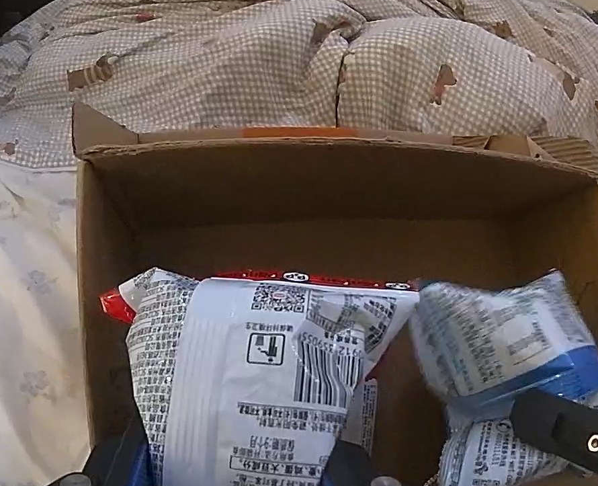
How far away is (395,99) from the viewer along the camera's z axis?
0.41 metres

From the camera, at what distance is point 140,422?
89 mm

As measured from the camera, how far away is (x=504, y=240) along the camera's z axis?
28.9 centimetres

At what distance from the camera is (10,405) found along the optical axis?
213mm

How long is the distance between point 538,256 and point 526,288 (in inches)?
5.53

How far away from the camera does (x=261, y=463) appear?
8.1 centimetres

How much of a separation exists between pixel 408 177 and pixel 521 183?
7.4 cm

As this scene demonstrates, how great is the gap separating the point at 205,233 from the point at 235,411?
166mm

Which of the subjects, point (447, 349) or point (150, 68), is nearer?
point (447, 349)

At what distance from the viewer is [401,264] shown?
0.26 m

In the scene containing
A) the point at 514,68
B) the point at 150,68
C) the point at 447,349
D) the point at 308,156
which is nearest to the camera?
the point at 447,349

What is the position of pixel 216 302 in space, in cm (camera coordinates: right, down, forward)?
(-2.0, 1.4, 9.9)

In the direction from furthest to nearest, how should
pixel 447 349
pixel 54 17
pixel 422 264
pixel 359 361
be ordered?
pixel 54 17 → pixel 422 264 → pixel 447 349 → pixel 359 361

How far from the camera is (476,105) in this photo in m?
0.38

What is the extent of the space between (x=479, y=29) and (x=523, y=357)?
43.1 centimetres

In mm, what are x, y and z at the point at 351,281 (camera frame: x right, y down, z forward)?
(15, 11, 118)

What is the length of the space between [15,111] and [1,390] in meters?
0.40

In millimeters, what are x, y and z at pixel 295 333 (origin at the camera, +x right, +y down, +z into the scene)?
(-1, 21, 94)

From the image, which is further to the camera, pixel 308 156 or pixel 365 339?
pixel 308 156

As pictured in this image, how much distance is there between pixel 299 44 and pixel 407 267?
300 mm

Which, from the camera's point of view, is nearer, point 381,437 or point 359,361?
point 359,361

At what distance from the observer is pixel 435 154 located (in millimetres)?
173

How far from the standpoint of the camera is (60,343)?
0.837ft
